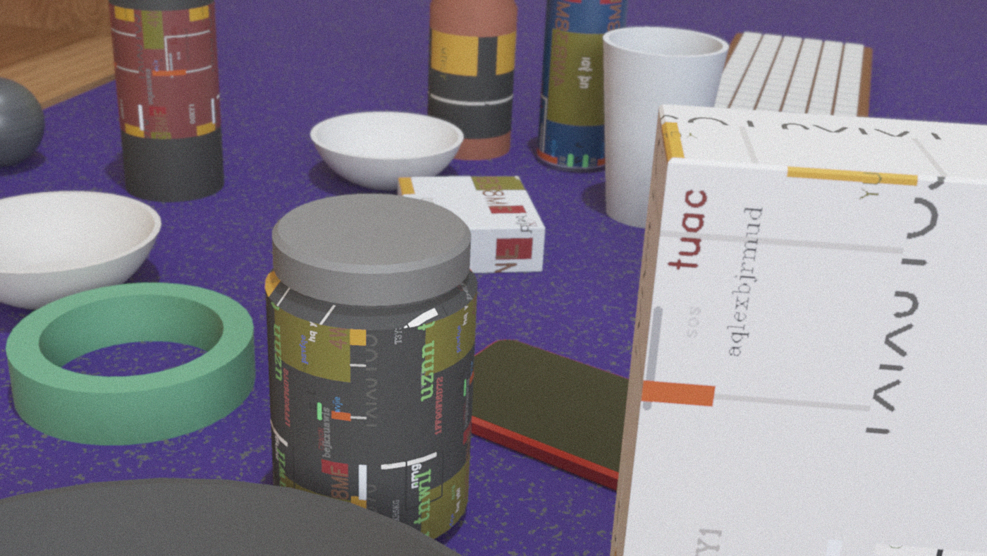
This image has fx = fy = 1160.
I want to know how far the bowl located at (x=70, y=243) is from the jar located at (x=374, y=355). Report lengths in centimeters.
31.3

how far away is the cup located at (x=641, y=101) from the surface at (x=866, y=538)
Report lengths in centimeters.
42.6

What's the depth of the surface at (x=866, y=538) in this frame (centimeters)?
26.5

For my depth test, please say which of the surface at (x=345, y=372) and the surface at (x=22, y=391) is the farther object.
surface at (x=22, y=391)

